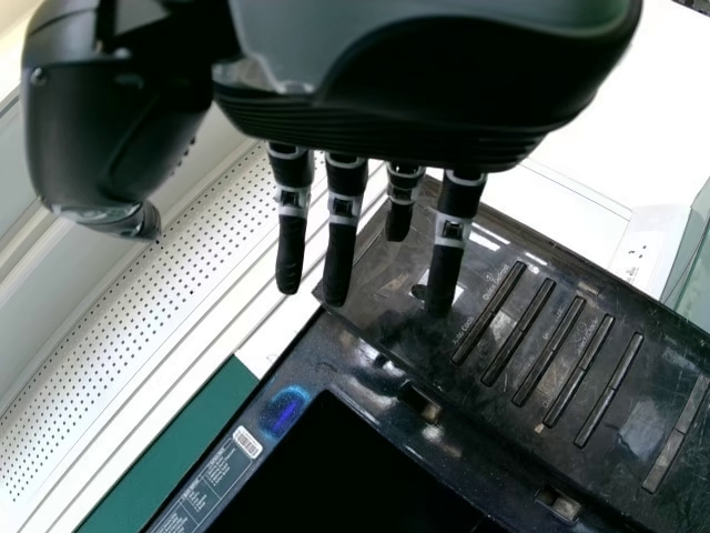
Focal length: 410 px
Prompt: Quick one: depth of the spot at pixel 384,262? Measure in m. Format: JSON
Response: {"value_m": 0.230}

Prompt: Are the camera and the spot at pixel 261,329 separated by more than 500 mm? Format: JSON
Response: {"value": true}

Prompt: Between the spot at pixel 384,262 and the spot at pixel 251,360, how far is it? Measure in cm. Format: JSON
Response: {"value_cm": 55.2}

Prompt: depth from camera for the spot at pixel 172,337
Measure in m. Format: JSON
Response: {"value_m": 0.739}

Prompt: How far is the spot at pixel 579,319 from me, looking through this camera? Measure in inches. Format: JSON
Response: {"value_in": 7.2}

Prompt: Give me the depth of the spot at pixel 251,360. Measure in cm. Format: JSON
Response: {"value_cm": 69.2}

